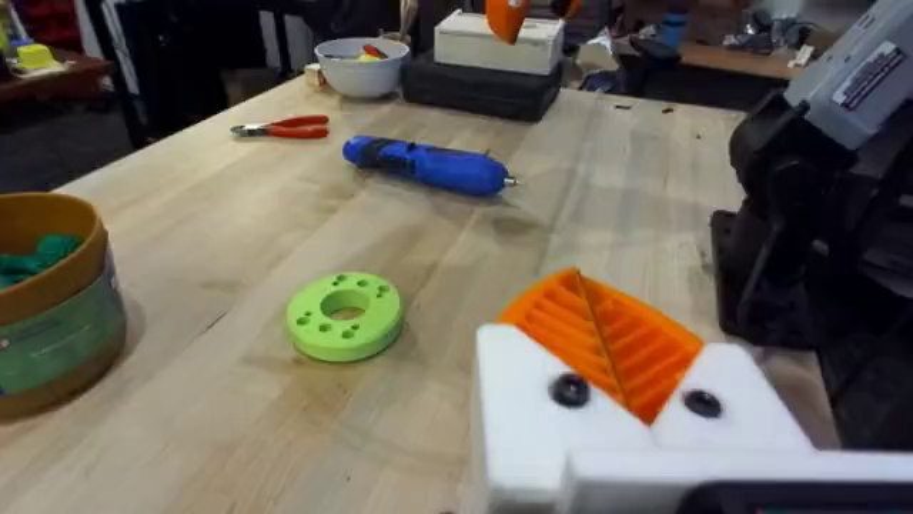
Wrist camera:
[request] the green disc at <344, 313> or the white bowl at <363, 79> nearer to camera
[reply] The green disc.
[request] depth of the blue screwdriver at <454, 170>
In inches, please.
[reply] 22.6in.
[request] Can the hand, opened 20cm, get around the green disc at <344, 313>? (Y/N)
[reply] Y.
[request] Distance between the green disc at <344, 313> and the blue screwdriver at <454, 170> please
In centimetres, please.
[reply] 22.8cm.
